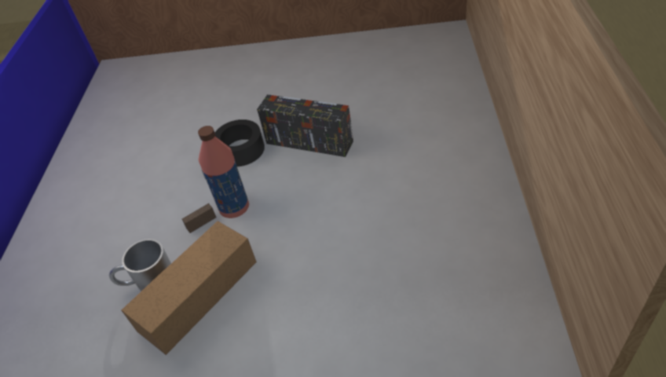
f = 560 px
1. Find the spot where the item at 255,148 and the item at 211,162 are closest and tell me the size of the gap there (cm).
9.0 cm
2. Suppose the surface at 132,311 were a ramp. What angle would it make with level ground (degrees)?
1 degree
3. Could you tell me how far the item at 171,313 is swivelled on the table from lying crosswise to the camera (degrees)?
53 degrees
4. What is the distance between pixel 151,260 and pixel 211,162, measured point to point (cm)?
22.9 cm
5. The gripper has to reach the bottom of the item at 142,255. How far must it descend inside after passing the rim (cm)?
7.8 cm
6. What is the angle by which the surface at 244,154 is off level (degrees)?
90 degrees
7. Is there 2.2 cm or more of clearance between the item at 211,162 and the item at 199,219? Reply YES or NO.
NO
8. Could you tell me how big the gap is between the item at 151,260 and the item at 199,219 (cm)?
8.3 cm
